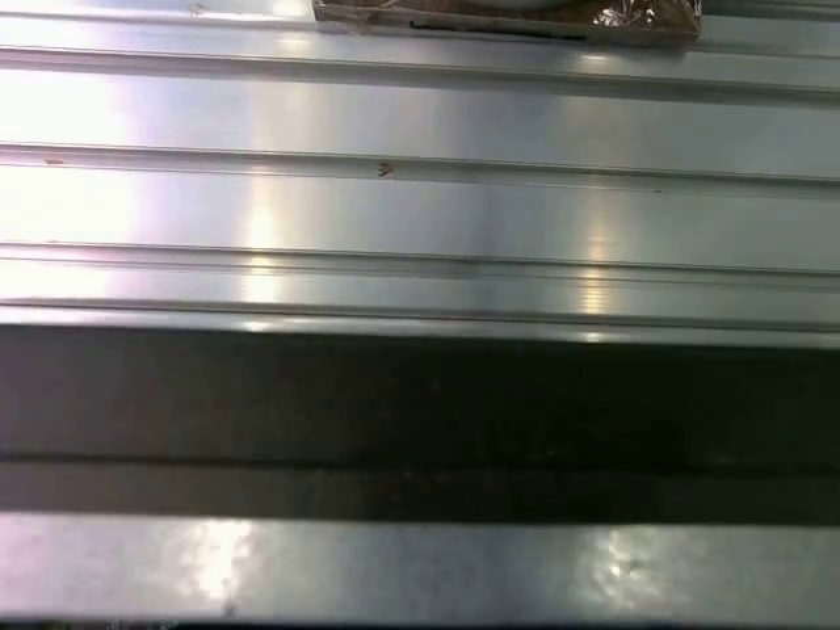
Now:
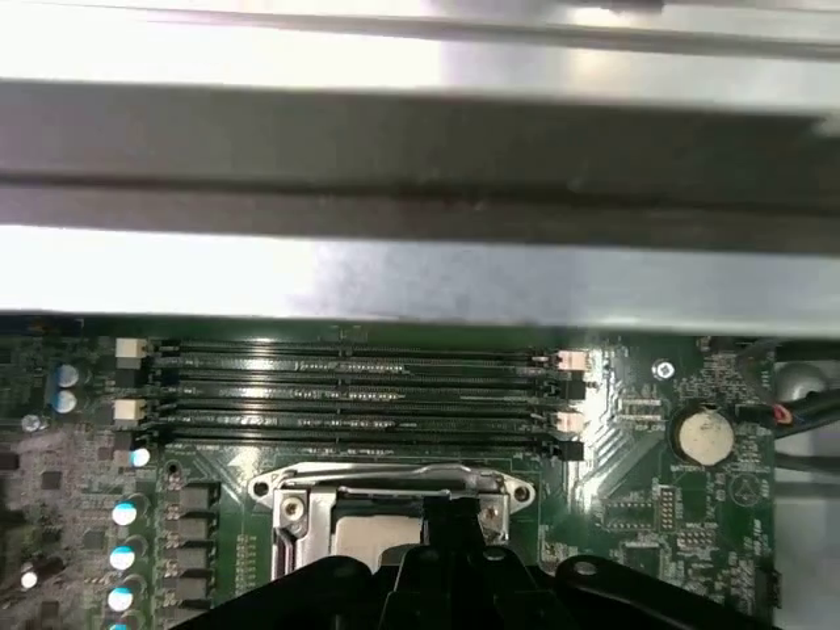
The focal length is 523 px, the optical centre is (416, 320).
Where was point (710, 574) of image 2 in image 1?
out of view
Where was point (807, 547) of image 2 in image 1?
out of view
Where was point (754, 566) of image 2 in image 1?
out of view
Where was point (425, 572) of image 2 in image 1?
on the gripper
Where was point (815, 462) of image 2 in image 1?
out of view
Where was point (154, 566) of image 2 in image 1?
out of view
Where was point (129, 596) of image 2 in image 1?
out of view
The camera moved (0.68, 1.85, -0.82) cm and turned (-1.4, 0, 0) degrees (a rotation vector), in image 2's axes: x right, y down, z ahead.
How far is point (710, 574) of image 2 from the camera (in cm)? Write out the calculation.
Same point in image 1: out of view, so can't triangulate
Depth by eye: about 19.1 cm
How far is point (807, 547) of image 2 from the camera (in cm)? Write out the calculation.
Same point in image 1: out of view, so can't triangulate
Depth by eye: about 20.6 cm
